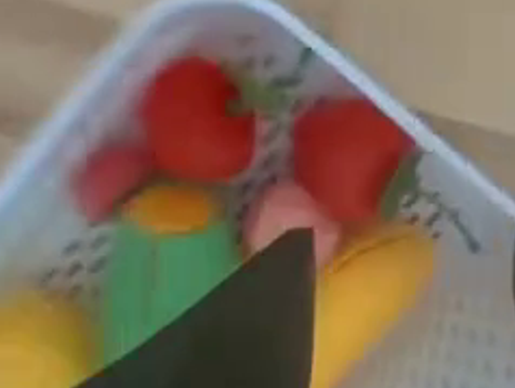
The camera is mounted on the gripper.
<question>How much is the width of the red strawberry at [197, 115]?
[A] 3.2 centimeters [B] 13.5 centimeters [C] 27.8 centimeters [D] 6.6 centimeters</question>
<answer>A</answer>
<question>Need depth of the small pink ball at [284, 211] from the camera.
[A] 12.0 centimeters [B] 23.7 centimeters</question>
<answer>B</answer>
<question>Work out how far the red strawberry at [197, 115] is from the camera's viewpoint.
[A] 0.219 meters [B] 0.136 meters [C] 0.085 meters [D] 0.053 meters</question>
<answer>A</answer>
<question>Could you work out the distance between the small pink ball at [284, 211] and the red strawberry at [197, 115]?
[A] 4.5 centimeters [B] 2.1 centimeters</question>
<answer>A</answer>
